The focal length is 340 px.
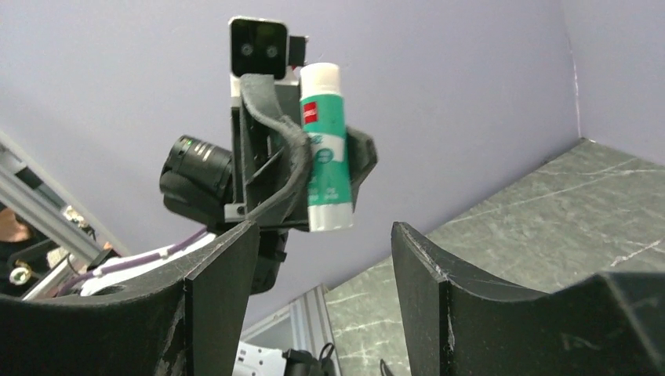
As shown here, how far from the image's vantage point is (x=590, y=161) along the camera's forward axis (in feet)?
2.345

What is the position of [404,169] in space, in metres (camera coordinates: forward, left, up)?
(0.740, -0.142, 0.036)

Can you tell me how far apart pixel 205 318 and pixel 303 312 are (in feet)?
2.449

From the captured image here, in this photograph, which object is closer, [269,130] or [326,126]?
[326,126]

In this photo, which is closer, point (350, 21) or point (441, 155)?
point (350, 21)

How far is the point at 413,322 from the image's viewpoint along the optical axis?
0.103 meters

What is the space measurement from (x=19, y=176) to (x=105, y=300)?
79.1cm

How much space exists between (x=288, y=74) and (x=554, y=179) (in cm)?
68.8

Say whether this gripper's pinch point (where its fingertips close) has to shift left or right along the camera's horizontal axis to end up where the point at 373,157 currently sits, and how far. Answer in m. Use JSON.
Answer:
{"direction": "right", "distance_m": 0.020}

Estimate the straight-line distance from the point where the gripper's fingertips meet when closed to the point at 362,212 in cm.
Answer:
62.2

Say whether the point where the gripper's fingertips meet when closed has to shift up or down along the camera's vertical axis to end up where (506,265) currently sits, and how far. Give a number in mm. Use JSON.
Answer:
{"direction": "down", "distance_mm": 127}

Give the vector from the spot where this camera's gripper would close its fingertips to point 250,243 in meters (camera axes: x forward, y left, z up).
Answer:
(-0.015, 0.029, -0.004)

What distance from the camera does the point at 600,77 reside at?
0.670 metres

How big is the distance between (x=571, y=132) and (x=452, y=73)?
355mm

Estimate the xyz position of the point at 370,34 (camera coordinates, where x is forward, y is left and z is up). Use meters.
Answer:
(0.612, -0.058, 0.275)

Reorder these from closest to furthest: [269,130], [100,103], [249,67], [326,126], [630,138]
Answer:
1. [326,126]
2. [269,130]
3. [249,67]
4. [100,103]
5. [630,138]

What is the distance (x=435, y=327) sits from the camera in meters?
0.081

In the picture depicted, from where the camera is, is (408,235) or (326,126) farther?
(326,126)

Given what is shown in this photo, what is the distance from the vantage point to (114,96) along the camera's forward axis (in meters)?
0.595

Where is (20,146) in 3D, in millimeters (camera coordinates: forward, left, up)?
(605, 571, 71)

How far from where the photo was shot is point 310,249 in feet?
2.567

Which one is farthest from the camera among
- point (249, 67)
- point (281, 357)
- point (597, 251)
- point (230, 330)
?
point (597, 251)

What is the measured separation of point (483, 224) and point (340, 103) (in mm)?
666

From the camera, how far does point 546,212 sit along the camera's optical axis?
2.202 ft

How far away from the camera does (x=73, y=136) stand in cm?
61.1

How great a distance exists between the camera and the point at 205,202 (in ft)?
0.954

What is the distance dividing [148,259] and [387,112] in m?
0.491
